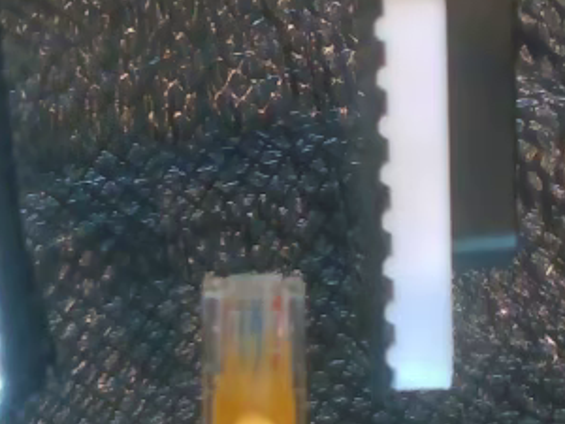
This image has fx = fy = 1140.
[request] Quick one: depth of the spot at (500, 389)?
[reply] Close to 417 mm.
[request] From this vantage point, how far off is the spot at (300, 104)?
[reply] It's about 450 mm away.
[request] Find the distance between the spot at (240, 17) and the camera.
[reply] 461 mm from the camera.
